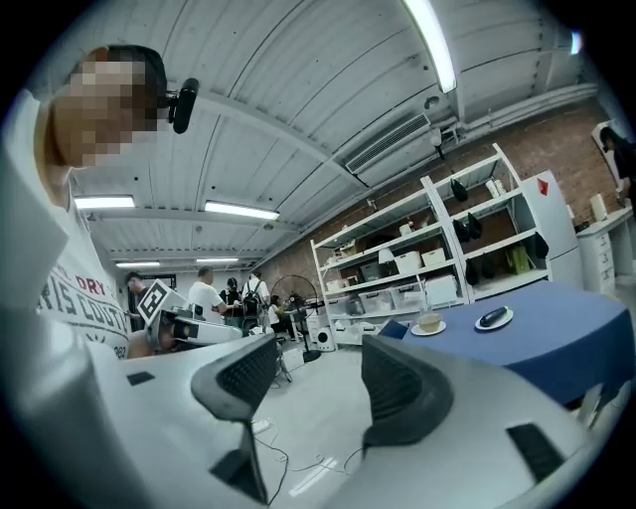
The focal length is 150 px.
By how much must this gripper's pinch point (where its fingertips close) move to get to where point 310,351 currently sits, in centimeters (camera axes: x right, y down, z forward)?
(-12.2, 150.5, 219.4)

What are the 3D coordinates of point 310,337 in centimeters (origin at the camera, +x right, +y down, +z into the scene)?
(-15.4, 158.1, 282.4)

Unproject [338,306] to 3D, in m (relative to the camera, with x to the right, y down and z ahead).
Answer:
(0.310, 0.731, 2.232)

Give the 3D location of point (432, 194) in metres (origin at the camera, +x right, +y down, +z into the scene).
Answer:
(1.263, -0.715, 1.344)

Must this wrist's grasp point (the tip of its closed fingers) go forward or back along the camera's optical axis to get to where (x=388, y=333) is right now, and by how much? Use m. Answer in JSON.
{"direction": "forward", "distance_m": 0.539}

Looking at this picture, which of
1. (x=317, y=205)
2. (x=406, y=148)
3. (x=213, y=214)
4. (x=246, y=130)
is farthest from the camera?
(x=317, y=205)

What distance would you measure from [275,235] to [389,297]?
11.183 ft

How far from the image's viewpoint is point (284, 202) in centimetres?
276.7

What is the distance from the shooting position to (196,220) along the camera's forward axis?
2169 mm

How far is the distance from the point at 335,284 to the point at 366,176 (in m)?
1.771

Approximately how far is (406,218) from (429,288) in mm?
1216

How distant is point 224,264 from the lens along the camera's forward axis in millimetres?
4917

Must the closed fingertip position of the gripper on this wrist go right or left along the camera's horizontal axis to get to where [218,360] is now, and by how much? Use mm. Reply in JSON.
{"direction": "left", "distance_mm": 40}

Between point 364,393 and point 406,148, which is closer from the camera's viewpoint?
point 364,393

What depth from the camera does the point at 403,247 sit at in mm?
2140

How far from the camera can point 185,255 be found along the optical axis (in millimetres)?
3293

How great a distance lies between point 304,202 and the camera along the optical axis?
2957 mm

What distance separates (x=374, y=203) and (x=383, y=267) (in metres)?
0.918

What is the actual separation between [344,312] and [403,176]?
7.904ft

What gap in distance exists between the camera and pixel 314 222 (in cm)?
334.4

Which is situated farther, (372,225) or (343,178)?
(343,178)

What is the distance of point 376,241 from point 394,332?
1.385m

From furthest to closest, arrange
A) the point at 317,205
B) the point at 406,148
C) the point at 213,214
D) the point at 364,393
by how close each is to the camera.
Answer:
the point at 317,205 > the point at 213,214 > the point at 406,148 > the point at 364,393

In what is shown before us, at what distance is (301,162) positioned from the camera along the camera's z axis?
194.1 centimetres

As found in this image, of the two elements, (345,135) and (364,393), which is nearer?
(364,393)

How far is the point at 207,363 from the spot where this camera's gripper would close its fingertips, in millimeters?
71

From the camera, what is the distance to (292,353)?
1931 mm
